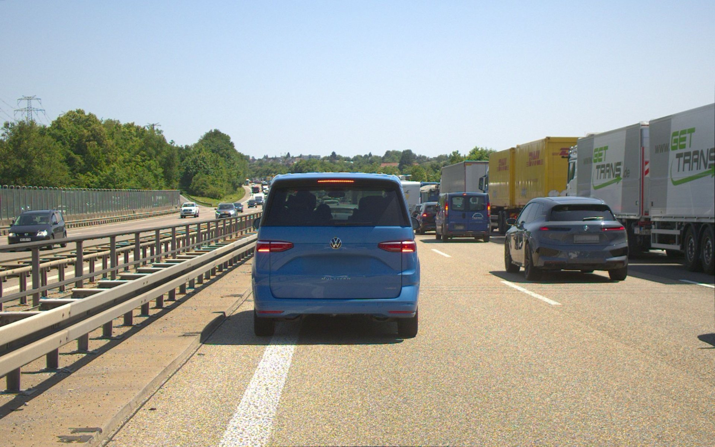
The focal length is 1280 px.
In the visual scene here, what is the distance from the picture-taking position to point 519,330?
1565cm

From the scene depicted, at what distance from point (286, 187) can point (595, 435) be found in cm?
616

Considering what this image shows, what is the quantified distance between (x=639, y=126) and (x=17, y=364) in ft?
93.1

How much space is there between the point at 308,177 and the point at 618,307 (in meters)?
7.08

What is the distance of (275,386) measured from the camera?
10.8 m

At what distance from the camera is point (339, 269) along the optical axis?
1377cm

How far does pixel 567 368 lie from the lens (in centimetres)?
1205

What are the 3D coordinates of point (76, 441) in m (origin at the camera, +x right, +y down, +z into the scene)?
(-1.71, 1.36, 7.83)

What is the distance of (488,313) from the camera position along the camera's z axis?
18055 mm

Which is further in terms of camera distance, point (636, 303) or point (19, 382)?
point (636, 303)

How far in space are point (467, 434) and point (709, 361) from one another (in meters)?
4.94

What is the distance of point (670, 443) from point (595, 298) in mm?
12796

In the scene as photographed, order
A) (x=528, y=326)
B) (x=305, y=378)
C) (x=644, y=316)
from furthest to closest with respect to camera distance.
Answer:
(x=644, y=316), (x=528, y=326), (x=305, y=378)

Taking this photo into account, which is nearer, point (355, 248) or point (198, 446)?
point (198, 446)

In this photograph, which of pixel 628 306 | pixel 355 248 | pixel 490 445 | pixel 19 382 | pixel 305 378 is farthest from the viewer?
pixel 628 306

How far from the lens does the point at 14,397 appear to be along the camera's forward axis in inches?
369

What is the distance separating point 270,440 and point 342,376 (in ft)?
10.6

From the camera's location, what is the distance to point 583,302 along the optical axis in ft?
65.8

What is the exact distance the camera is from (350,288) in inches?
541

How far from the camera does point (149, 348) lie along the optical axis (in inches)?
505

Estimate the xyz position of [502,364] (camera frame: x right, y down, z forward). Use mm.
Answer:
(1426, 1394, 12348)

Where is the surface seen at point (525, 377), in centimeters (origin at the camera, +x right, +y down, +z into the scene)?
(152, 141, 1137)

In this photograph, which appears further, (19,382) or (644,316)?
(644,316)
